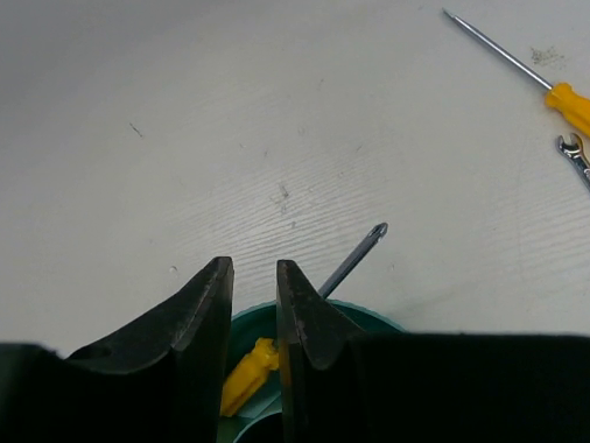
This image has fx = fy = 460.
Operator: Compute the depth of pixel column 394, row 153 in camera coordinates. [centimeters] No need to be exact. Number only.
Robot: 31
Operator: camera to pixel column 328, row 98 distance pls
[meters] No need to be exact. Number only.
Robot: 0.33
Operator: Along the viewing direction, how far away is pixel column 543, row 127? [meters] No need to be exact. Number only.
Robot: 0.30
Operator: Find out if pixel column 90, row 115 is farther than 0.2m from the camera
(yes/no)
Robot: yes
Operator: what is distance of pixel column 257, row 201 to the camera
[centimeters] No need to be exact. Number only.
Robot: 32
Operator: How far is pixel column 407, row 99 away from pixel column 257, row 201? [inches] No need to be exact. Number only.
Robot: 5
